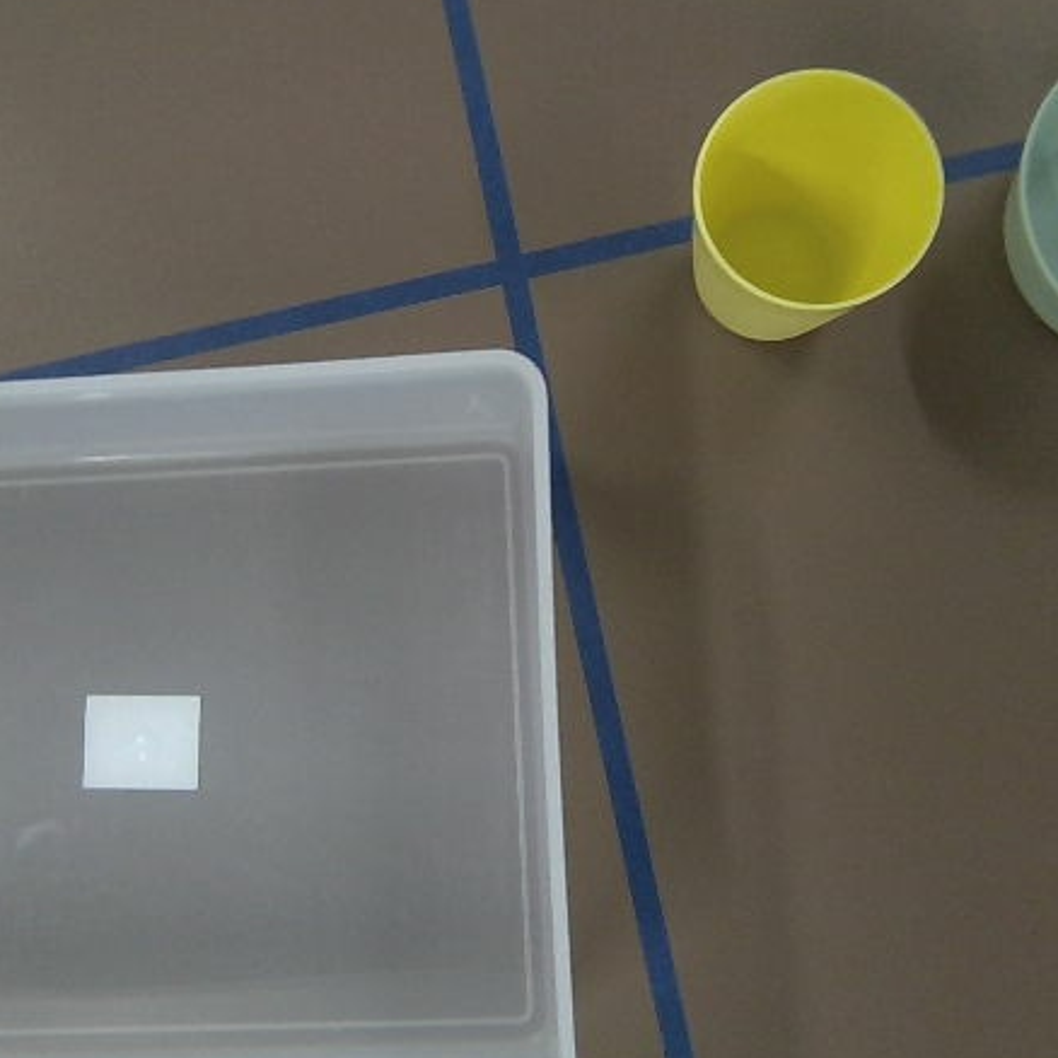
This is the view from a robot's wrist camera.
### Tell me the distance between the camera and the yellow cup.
I'd estimate 0.408 metres.

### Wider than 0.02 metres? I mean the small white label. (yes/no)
Yes

